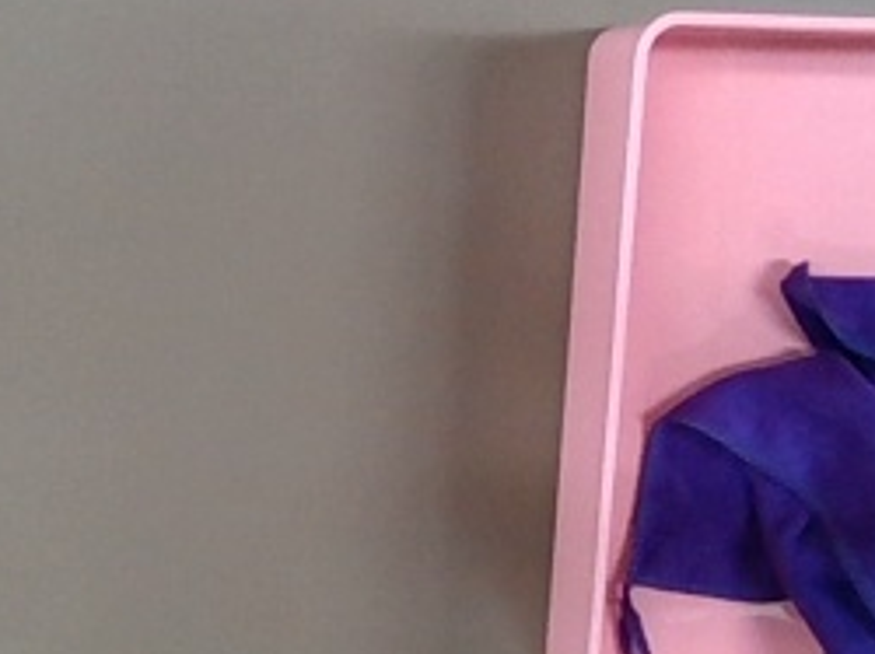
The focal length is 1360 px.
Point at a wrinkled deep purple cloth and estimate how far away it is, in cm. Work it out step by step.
Pixel: (834, 480)
Opposite edges: (811, 628), (872, 276)
Span in pixels = √((872 - 811)² + (628 - 276)²) = 357 px
True span ≈ 15.2 cm
Depth = focal length × true span / span in pixels = 1360 × 15.2 / 357 = 57.9 cm
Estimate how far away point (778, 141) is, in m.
0.564
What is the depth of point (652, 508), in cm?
58.7
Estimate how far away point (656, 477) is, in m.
0.583
